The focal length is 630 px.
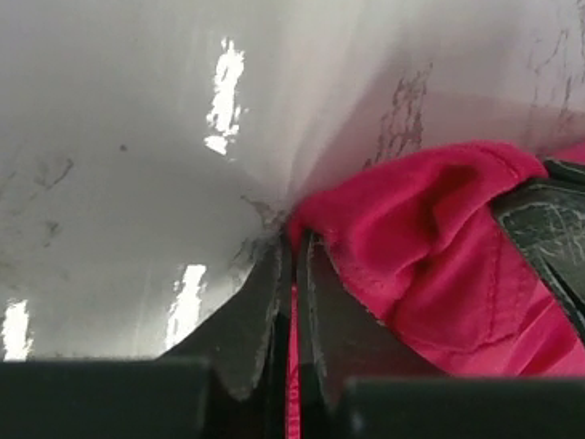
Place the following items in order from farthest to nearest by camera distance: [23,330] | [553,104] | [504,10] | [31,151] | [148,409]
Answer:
[553,104], [504,10], [23,330], [31,151], [148,409]

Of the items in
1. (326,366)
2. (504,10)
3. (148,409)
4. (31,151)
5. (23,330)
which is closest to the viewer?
(148,409)

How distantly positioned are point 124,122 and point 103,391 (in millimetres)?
78

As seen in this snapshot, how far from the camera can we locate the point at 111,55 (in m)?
0.097

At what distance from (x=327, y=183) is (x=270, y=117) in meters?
0.031

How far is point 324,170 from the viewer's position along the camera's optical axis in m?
0.147

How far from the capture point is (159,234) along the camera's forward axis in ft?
0.412

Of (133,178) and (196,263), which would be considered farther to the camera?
(196,263)

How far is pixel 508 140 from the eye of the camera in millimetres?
198

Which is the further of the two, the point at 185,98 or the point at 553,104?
the point at 553,104

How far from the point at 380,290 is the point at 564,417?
13.1 centimetres

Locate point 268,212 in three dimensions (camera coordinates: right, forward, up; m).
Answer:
(-0.005, 0.143, 0.002)

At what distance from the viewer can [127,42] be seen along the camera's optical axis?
0.097 metres

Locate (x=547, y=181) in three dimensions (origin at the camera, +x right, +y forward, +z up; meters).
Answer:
(0.053, 0.129, 0.008)

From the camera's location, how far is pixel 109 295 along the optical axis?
12.7 centimetres

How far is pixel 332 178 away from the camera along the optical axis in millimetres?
151

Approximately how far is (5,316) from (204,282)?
0.142 feet

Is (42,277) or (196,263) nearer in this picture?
(42,277)

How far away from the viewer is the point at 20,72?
0.293 ft

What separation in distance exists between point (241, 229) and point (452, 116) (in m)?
0.069

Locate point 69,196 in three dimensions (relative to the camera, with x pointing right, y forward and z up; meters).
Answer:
(-0.038, 0.107, 0.004)

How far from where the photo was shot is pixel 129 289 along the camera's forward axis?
0.129 metres

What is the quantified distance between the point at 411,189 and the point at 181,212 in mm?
53
